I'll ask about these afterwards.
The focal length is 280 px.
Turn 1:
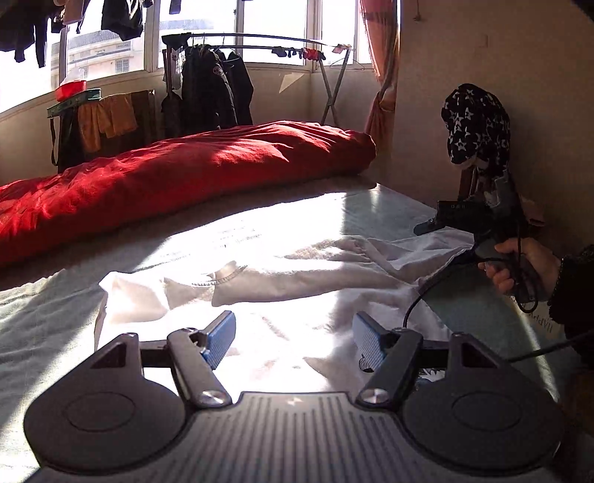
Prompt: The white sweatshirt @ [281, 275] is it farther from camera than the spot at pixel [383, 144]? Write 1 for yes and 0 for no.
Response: 0

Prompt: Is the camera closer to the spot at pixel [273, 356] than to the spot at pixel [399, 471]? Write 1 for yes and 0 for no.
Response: 0

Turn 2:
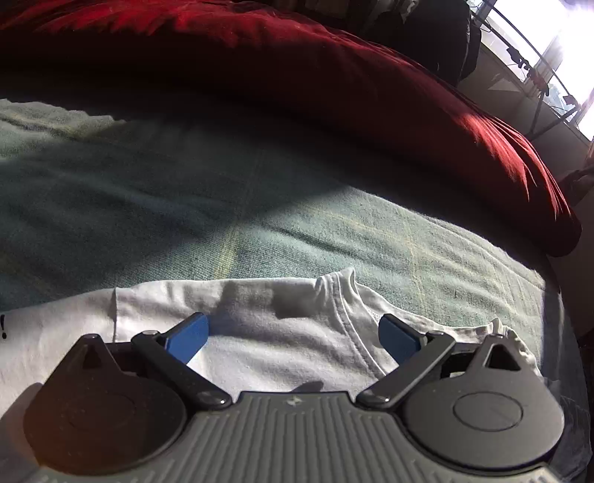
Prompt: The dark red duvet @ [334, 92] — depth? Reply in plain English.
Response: I'd estimate 29.6 centimeters.

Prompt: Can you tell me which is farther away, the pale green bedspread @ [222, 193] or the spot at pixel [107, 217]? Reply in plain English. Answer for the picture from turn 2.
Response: The pale green bedspread @ [222, 193], by depth.

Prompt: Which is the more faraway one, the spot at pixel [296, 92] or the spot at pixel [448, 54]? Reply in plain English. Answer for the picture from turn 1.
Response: the spot at pixel [296, 92]

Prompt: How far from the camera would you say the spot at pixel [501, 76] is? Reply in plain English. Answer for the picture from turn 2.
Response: Somewhere near 146.1 centimeters.

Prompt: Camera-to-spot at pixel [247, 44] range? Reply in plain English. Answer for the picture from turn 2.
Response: About 26.0 centimeters from the camera.

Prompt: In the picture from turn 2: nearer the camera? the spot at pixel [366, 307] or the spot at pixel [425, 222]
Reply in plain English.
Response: The spot at pixel [366, 307] is closest.

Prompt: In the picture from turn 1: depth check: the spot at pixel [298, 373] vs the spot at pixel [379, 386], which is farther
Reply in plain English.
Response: That's the spot at pixel [298, 373].

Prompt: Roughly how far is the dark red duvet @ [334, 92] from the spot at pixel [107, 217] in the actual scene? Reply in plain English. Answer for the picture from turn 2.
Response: 28.1 centimeters

